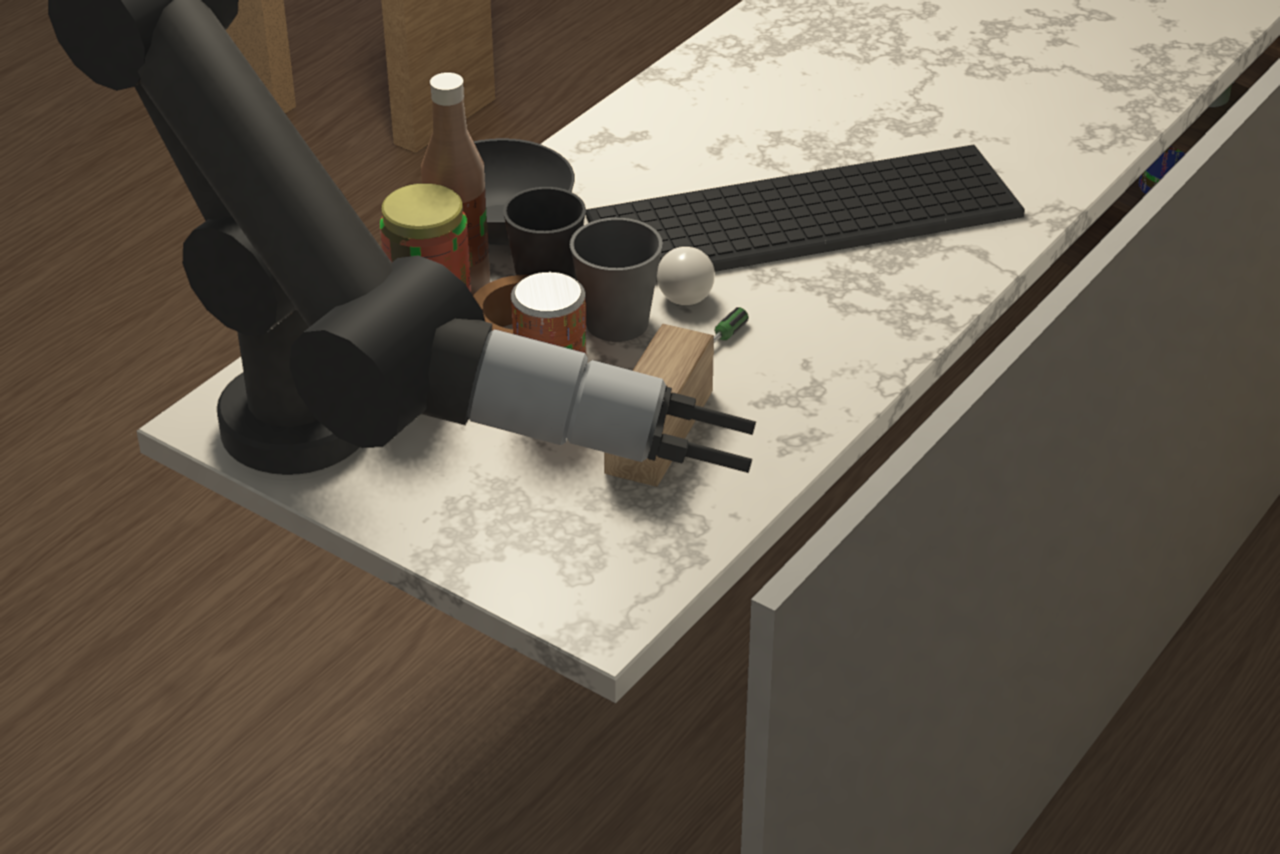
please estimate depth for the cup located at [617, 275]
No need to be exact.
approximately 7 feet
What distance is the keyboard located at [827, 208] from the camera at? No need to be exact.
approximately 7 feet
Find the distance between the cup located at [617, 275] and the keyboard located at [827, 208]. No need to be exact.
approximately 1 foot
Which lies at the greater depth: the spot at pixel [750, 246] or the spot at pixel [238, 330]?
the spot at pixel [750, 246]
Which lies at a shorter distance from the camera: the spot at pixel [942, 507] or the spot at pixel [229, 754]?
the spot at pixel [942, 507]
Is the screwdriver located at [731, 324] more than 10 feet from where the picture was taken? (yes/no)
no
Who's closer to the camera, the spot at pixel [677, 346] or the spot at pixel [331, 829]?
the spot at pixel [677, 346]
